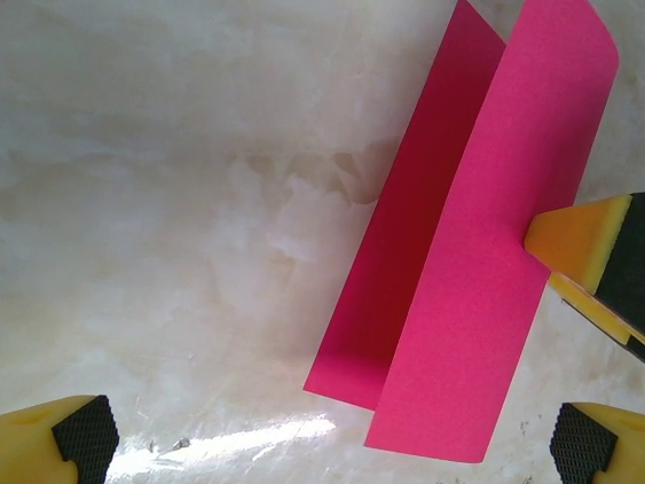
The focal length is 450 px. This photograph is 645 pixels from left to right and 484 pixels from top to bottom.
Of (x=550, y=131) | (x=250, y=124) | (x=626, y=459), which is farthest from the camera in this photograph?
(x=550, y=131)

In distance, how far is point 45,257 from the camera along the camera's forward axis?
0.131m

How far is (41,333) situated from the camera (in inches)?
5.19

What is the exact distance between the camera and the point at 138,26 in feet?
0.463

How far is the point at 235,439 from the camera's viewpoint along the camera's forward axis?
0.165 metres

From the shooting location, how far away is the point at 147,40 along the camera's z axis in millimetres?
143

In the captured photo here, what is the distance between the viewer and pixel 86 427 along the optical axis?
8.5cm

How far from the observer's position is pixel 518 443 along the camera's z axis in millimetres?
254

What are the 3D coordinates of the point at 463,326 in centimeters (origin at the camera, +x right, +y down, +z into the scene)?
(5.5, 3.3, 17.4)

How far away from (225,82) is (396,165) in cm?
7.7

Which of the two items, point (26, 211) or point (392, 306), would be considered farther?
point (392, 306)

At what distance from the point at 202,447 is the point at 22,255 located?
0.087 metres

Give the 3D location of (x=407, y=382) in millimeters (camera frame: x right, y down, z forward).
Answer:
(31, 51, 162)

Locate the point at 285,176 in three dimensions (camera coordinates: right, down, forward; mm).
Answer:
(-14, -24, 170)

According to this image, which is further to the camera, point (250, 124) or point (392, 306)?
point (392, 306)

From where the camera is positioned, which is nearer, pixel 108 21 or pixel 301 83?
pixel 108 21

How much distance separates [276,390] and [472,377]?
0.080 m

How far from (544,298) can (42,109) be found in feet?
0.837

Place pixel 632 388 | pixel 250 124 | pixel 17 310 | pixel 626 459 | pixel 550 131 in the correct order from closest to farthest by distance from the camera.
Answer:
pixel 626 459 → pixel 17 310 → pixel 250 124 → pixel 550 131 → pixel 632 388

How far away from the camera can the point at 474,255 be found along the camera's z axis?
171mm

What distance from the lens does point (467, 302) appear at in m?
0.173

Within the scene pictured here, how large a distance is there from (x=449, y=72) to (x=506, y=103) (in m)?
0.041

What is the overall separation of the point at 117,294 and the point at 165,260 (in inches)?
0.70
